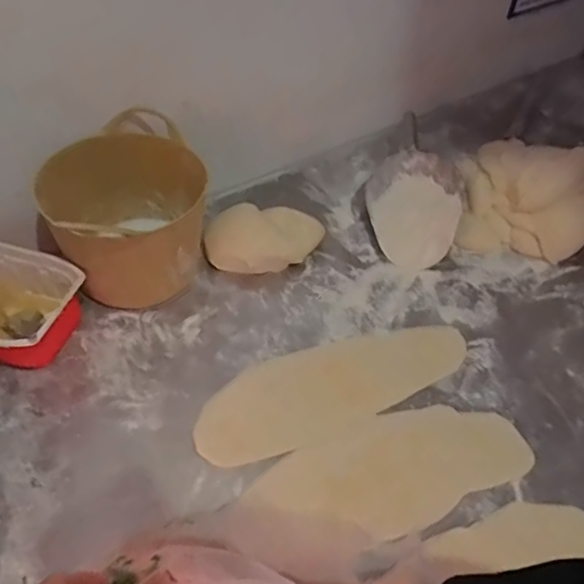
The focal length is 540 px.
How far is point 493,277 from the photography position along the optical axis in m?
0.80

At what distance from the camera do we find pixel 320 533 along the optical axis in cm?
56.0

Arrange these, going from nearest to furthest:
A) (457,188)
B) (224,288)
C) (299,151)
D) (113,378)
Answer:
1. (113,378)
2. (224,288)
3. (457,188)
4. (299,151)

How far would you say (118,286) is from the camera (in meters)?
0.66

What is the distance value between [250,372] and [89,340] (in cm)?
21.4

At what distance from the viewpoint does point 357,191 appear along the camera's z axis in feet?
3.00

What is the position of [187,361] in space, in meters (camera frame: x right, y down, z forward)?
(-0.133, 0.089, 0.682)

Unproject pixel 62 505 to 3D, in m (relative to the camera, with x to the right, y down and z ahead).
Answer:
(-0.238, 0.221, 0.556)

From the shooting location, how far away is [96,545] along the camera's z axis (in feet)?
1.74

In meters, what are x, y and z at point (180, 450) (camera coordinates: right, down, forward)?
(-0.125, 0.178, 0.603)

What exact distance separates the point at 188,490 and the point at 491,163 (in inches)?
26.91

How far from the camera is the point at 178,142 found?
713mm

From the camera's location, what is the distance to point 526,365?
0.71 metres

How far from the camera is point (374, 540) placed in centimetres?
55.4

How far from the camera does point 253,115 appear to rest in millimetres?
1005

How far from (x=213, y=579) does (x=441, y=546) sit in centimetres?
27.5

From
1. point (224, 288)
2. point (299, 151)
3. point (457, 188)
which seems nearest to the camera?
point (224, 288)

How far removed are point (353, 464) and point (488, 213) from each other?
1.561 ft

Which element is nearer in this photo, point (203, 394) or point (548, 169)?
point (203, 394)

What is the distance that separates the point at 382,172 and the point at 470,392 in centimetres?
40.7

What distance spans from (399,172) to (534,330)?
33.7 centimetres

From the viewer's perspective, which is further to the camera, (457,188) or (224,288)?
(457,188)

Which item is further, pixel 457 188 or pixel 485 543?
pixel 457 188
